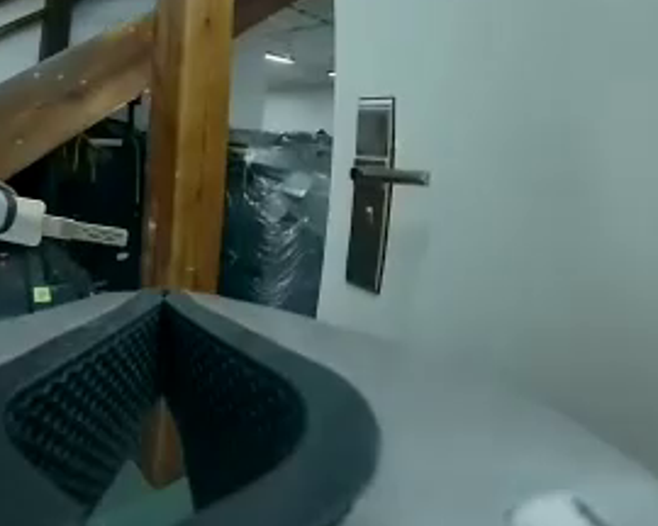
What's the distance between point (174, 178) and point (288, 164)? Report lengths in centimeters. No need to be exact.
60 centimeters

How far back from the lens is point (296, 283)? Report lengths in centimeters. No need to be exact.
149 centimeters

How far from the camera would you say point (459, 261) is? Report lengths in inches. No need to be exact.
25 inches

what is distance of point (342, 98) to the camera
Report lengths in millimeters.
686 millimeters

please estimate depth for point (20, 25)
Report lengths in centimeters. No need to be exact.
122 centimeters

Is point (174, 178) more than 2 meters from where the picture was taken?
no

